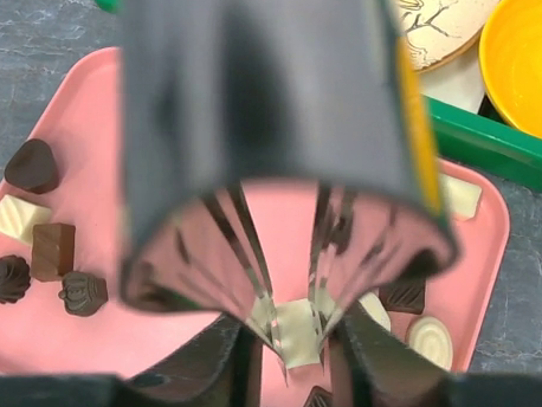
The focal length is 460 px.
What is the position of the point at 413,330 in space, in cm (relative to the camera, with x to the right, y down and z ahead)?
(8.2, 7.3, 25.6)

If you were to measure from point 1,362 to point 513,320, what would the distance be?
0.305m

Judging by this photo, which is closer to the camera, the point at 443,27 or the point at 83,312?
the point at 83,312

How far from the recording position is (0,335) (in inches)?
11.27

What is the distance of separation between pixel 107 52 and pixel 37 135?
0.074 meters

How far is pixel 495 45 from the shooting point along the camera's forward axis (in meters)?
0.271

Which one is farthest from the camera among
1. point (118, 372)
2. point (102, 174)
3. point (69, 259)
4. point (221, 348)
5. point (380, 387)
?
point (102, 174)

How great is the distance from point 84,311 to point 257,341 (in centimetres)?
19.5

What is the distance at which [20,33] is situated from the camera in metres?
0.359

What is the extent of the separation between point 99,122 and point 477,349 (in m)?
0.285

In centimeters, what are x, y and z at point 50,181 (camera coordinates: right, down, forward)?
(-13.8, -1.3, 29.9)

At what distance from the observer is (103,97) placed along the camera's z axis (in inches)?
13.08

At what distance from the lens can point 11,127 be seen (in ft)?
1.098

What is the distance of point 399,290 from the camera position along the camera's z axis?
260 mm

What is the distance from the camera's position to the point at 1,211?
29.5 cm

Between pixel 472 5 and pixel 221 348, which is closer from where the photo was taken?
pixel 221 348

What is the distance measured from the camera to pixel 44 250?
28.6cm

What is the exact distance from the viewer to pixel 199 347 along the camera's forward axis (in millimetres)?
92

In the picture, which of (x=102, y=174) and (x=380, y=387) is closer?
(x=380, y=387)

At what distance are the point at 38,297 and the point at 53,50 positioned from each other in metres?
0.181

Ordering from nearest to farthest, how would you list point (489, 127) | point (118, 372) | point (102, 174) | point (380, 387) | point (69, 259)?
point (380, 387) < point (489, 127) < point (118, 372) < point (69, 259) < point (102, 174)

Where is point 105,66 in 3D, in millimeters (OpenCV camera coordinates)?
(-116, -96, 338)
